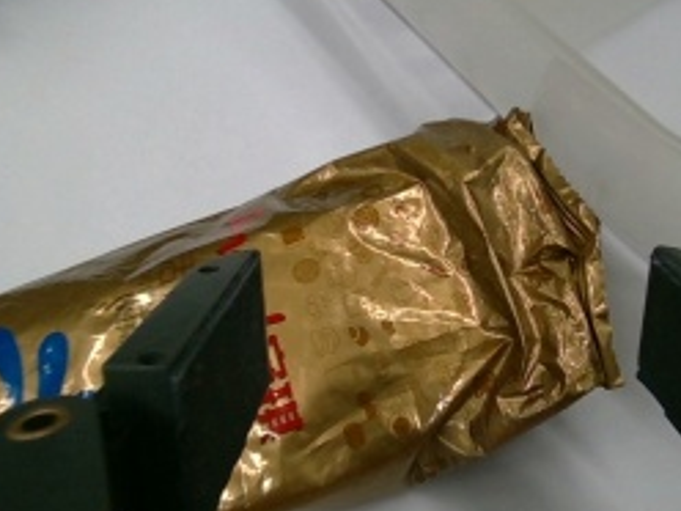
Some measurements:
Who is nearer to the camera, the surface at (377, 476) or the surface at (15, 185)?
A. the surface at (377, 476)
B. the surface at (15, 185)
A
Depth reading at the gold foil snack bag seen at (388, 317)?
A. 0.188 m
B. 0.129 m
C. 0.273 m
B
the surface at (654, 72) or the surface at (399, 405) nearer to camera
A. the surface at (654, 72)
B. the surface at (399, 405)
B
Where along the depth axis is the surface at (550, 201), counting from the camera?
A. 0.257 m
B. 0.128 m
B
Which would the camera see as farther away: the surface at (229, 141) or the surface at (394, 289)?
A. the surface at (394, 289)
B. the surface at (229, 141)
B
